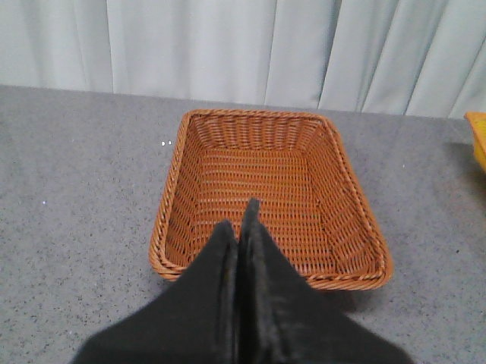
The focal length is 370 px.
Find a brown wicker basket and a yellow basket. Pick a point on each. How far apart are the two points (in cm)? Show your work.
Brown wicker basket: pixel (282, 158), depth ~ 60.9 cm
Yellow basket: pixel (473, 117), depth ~ 63.6 cm
Offset in the image plane ~ 33.2 cm
Depth offset = 63.6 - 60.9 = 2.7 cm
Distance = sqrt(offset in the image plane**2 + depth offset**2) = sqrt(33.2**2 + 2.7**2) = 33.3 cm
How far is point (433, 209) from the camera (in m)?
0.55
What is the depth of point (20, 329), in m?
0.36
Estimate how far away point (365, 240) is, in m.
0.42
